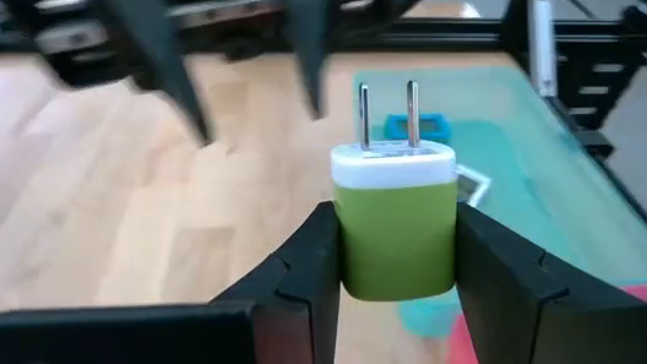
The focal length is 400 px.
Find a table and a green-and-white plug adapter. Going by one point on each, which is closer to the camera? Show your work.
Table: pixel (109, 193), depth ~ 35.5 cm
Green-and-white plug adapter: pixel (395, 223), depth ~ 9.0 cm
Compare the depths: 9.0 < 35.5
Closer to the camera: green-and-white plug adapter
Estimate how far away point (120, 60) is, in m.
0.184
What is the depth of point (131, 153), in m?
0.390
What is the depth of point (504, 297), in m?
0.072
